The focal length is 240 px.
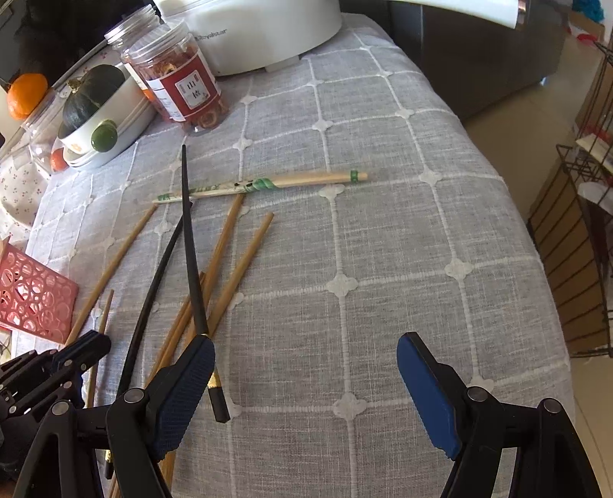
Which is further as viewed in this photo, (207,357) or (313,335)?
(313,335)

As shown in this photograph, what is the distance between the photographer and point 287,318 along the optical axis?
16.5cm

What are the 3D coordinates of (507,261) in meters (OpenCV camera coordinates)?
(0.126, 0.003, 0.145)

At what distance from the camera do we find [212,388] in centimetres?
13.6

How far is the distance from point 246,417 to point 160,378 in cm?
8.6

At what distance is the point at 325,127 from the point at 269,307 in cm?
15.6

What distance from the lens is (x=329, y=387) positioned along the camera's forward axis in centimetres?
14.3

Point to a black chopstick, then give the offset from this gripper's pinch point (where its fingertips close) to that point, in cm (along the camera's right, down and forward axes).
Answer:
(192, 245), offset (-8.3, -4.5, 5.8)

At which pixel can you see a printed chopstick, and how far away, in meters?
[268, 184], 0.199 meters

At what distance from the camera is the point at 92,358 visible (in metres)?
0.158

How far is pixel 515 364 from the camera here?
0.392 feet

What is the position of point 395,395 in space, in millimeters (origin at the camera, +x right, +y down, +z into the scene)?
(47, 74, 133)

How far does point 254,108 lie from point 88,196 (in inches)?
9.28

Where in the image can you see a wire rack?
(582, 249)

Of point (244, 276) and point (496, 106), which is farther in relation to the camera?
point (496, 106)

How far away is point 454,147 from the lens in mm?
187

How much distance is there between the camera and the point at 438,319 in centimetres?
14.4

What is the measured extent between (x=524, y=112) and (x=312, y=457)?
0.984 metres

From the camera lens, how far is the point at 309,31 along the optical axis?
24.4 centimetres

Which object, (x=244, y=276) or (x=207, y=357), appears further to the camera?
(x=244, y=276)
